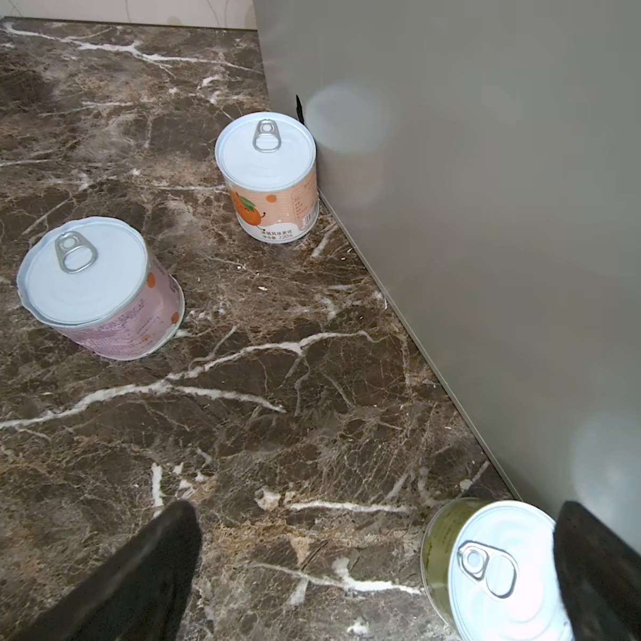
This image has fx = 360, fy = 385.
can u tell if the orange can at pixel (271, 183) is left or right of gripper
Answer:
left
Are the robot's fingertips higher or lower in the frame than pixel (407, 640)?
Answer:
higher
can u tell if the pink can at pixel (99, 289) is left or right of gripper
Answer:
left
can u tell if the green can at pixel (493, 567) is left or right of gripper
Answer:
right
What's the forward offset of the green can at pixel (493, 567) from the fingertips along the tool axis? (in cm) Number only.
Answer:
5.2
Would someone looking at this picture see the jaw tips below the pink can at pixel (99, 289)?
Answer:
yes
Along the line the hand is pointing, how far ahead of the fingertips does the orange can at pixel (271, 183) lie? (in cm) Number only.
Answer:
22.0
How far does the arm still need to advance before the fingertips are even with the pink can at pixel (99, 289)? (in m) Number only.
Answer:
0.150
